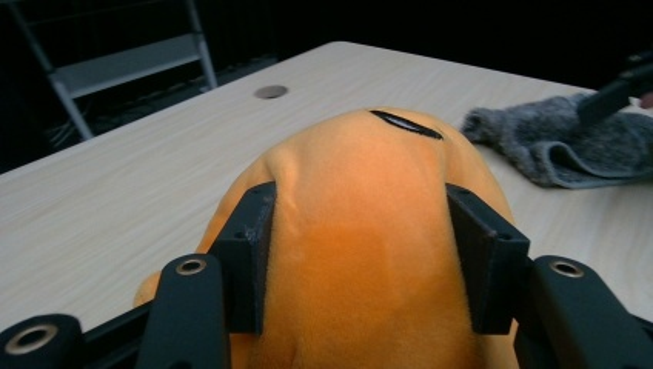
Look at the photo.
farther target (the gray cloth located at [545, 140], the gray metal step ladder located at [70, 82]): The gray metal step ladder
